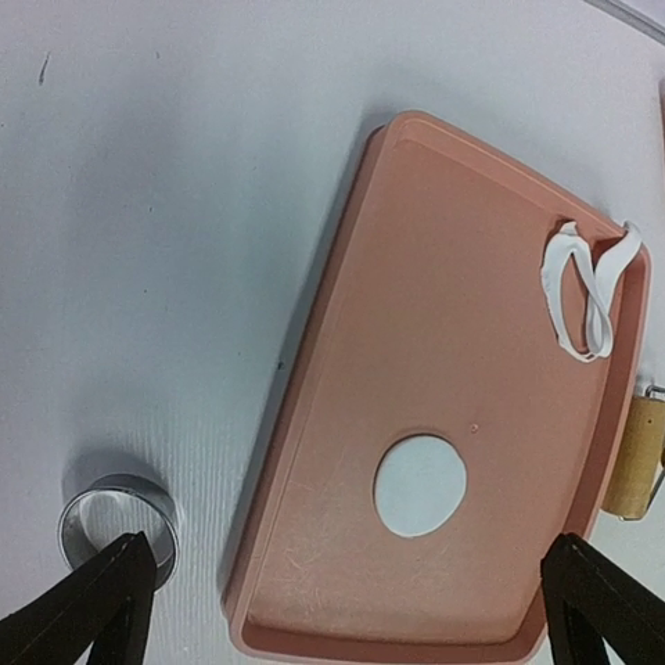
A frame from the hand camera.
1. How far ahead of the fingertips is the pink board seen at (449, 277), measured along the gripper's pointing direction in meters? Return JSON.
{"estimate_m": 0.21}
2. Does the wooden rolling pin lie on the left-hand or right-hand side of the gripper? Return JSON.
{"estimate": "right"}
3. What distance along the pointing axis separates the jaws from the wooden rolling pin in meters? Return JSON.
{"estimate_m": 0.17}
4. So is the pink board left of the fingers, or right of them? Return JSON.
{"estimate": "right"}
